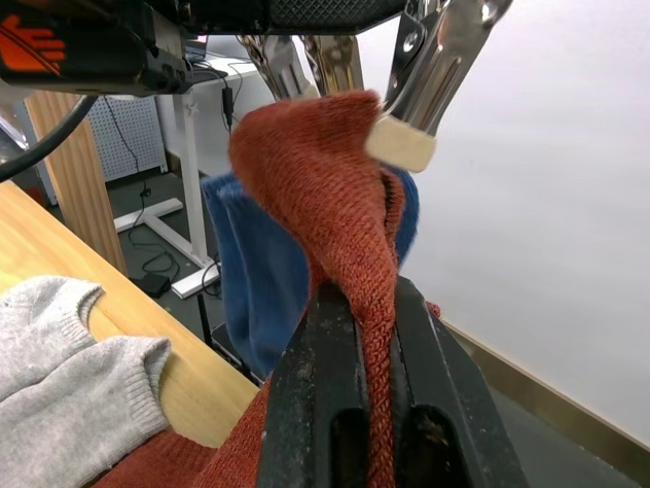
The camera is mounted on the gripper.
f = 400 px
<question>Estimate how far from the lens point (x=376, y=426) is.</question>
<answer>Relative to the camera, point (x=376, y=426) sits at a depth of 6.1 centimeters.</answer>
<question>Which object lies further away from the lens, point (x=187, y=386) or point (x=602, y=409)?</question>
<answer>From the camera's viewpoint, the farther of point (x=187, y=386) and point (x=602, y=409) is point (x=602, y=409).</answer>
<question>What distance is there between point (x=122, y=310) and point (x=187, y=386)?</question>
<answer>Measured point to point, point (x=122, y=310) and point (x=187, y=386) are 9.5 centimeters apart.</answer>
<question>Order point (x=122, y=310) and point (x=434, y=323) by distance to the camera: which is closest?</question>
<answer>Comparing point (x=122, y=310) and point (x=434, y=323), the smaller distance from the camera belongs to point (x=434, y=323).</answer>
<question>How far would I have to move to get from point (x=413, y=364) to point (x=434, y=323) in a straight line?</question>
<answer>Between point (x=413, y=364) and point (x=434, y=323), the distance is 1.0 centimeters.</answer>
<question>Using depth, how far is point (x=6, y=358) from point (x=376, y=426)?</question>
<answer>A straight line from point (x=6, y=358) to point (x=376, y=426) would be 30.2 centimeters long.</answer>
